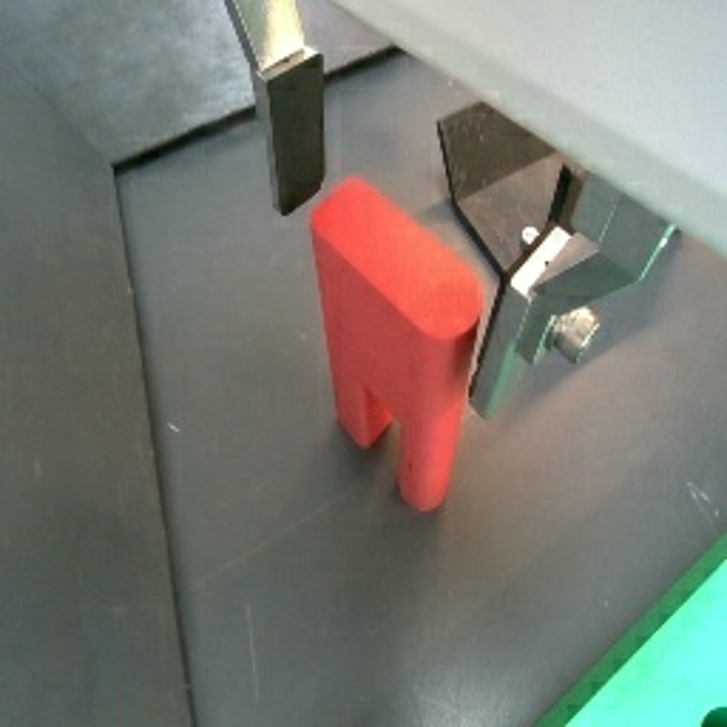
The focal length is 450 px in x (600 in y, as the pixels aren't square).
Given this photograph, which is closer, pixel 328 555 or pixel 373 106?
pixel 328 555

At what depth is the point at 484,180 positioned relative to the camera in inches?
11.46

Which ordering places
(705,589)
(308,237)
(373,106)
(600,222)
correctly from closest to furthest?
(600,222), (705,589), (308,237), (373,106)

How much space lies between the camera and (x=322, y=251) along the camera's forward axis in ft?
0.502

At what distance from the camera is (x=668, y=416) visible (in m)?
0.221

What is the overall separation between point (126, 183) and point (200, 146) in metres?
0.058

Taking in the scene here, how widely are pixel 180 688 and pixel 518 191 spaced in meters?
0.277

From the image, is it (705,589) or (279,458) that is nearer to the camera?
(705,589)

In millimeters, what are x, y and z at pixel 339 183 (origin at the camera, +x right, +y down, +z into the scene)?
(-11, -97, 314)

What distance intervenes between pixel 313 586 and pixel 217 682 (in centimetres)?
4.8

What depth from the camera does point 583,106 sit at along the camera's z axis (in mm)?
62

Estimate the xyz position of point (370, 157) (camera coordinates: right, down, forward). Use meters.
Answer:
(0.011, -0.114, 0.324)

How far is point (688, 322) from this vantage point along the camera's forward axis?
0.802 ft

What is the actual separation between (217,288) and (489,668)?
0.215 meters

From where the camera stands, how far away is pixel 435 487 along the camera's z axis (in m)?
0.193

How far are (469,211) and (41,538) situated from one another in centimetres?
25.6

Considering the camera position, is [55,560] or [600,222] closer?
[600,222]

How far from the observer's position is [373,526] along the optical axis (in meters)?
0.207

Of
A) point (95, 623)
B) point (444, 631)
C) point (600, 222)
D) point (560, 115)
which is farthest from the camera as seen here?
point (444, 631)

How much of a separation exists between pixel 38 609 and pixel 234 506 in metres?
0.082

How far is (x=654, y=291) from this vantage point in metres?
0.255

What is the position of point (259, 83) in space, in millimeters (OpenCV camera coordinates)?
(-31, -68, 142)

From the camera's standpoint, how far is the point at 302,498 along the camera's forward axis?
21.5 centimetres
